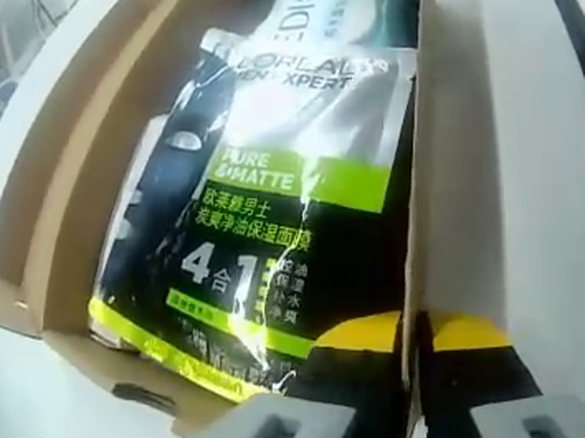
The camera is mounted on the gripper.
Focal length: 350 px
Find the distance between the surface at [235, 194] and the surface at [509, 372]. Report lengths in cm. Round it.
11 centimetres
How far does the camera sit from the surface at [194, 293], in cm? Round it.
13 centimetres
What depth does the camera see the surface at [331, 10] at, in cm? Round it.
16 centimetres
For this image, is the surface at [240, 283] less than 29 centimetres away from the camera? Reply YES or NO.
YES
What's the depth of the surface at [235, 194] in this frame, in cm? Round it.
14 centimetres
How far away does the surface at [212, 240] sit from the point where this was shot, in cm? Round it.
13 centimetres
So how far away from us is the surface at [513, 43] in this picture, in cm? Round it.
18 centimetres
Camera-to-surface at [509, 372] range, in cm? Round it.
7 centimetres
